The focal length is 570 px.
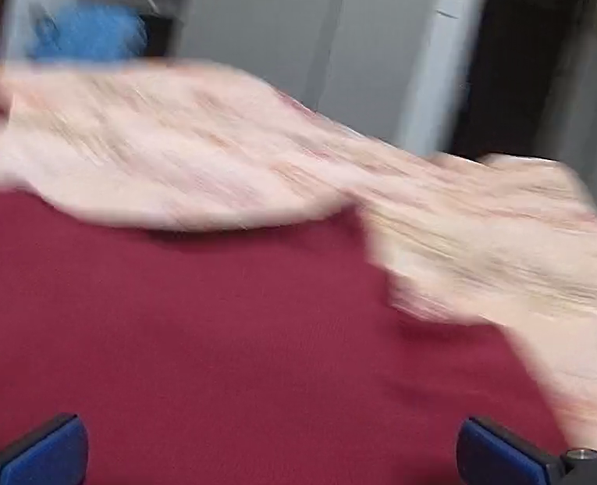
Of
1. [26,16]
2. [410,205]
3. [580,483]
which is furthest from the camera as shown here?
[26,16]

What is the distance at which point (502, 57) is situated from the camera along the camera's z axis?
162.43 inches

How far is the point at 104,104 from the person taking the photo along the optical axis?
42.49 inches

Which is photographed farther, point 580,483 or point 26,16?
point 26,16

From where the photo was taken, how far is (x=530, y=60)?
4.081 m

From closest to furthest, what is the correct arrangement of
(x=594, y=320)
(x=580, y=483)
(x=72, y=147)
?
(x=580, y=483) → (x=594, y=320) → (x=72, y=147)

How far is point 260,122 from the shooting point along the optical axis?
1463 mm

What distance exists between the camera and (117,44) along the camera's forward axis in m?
2.638

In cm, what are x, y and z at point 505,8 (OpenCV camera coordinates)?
(160.4, -182.5, 402.7)

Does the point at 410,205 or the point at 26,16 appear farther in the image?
the point at 26,16

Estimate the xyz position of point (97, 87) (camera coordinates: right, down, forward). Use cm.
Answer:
(-51.8, -41.2, 141.2)

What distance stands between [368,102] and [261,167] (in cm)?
227.6

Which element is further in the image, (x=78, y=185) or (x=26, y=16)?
(x=26, y=16)

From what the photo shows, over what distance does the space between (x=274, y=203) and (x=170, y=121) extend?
551 millimetres

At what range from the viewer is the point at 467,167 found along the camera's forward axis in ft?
4.859

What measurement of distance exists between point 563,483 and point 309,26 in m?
3.046

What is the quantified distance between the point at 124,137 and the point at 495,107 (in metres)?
3.976

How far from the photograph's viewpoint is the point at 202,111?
1377mm

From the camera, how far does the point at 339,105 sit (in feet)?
9.681

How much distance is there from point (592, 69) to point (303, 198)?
390.0 cm

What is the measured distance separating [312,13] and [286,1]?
0.525 feet

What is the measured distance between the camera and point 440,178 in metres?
1.130

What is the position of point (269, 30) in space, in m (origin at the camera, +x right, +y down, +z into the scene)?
(-0.145, -1.128, 2.940)
